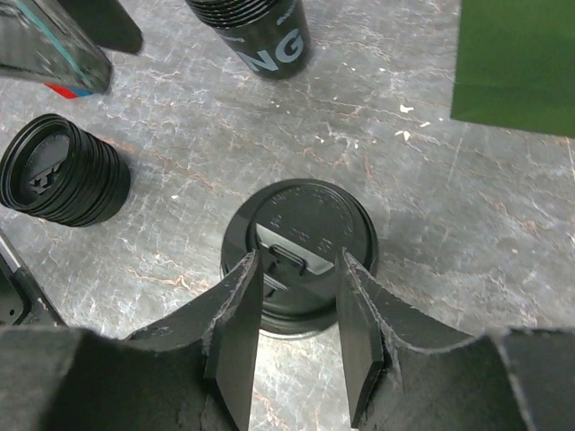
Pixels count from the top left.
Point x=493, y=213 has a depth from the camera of 281 millimetres.
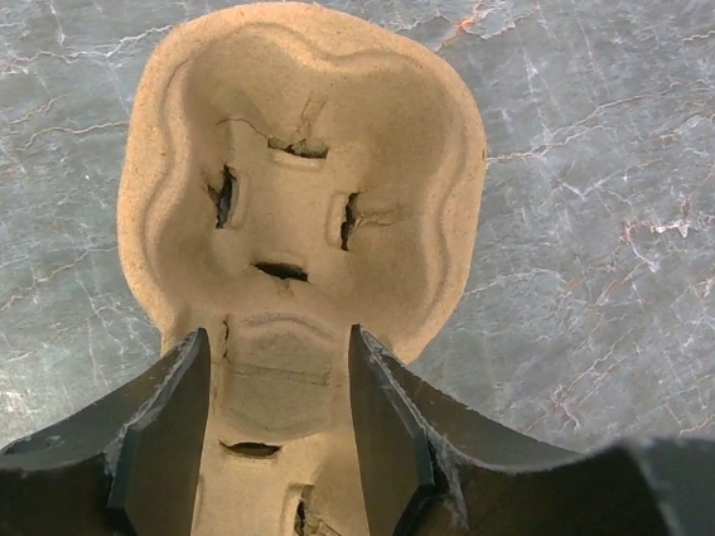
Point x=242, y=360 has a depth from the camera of 151 millimetres.
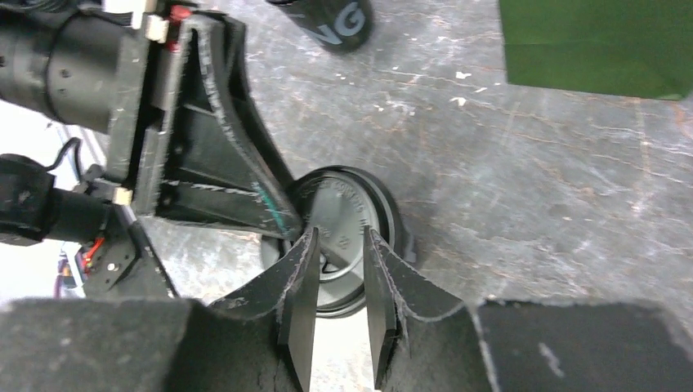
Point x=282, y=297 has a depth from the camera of 78 millimetres.
